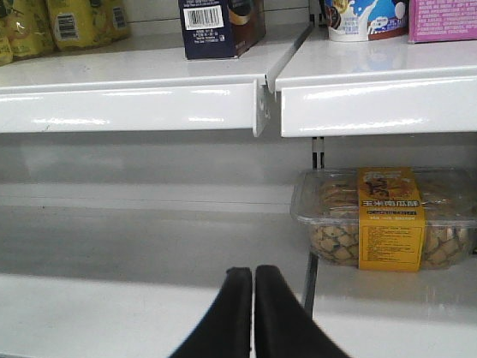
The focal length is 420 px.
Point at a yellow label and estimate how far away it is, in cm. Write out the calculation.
Position in the image: (391, 218)
Endpoints: (359, 220), (424, 218)
Span in the image = √((424 − 359)² + (220 − 218)²) = 65 px
True span ≈ 7.4 cm
Depth = focal length × true span ÷ span in the image = 420 × 7.4 ÷ 65 = 47.8 cm
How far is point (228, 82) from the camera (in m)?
0.286
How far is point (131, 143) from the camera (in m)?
0.710
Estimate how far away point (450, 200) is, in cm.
52.7
